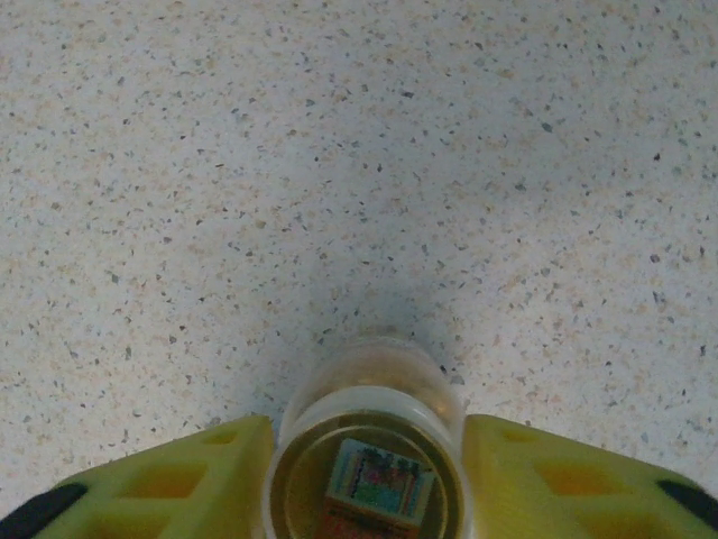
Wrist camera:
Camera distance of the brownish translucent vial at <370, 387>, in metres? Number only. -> 0.09
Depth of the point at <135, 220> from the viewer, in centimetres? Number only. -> 19
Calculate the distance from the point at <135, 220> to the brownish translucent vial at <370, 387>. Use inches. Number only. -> 6
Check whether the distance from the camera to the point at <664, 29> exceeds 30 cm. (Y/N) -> N.
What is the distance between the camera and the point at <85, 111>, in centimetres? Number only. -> 19
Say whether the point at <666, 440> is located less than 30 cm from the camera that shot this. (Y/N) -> Y.
